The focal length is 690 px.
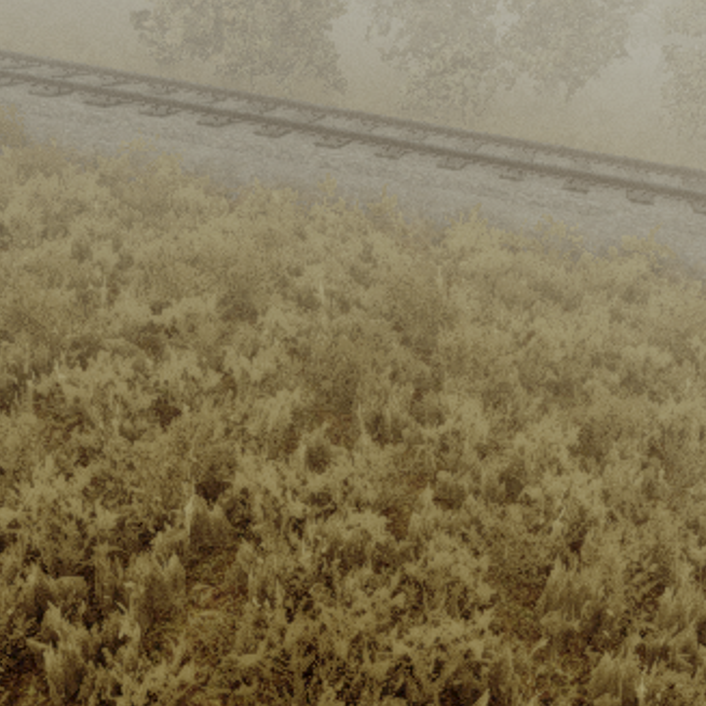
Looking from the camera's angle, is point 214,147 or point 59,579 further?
point 214,147

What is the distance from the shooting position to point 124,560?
4638mm

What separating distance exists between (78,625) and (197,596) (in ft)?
2.35

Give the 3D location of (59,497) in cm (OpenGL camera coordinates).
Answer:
(-169, -83, -461)

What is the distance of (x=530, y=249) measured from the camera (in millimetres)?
8779

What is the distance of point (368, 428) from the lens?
223 inches

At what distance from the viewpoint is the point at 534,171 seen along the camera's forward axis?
10.3 m

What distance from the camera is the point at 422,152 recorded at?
10.8 metres

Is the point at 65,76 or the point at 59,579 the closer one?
the point at 59,579

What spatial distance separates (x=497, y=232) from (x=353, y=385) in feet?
12.2

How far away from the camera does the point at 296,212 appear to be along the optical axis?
9.53m

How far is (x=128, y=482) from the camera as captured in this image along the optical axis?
4.38 meters

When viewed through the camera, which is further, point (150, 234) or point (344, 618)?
point (150, 234)

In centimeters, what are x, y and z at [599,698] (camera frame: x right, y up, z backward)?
(126, -174, -349)

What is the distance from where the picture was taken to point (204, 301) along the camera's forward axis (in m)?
6.87

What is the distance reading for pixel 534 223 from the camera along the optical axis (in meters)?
9.01

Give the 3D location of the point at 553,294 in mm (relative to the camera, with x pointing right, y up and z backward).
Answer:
(2426, 711, -7972)

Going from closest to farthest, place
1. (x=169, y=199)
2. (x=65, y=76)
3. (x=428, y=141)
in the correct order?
(x=169, y=199)
(x=428, y=141)
(x=65, y=76)

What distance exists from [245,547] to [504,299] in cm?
411

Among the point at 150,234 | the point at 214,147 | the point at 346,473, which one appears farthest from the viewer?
the point at 214,147

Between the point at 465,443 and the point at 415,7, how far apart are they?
15970 mm

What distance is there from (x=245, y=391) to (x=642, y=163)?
857 centimetres

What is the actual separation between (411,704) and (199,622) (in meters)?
1.32
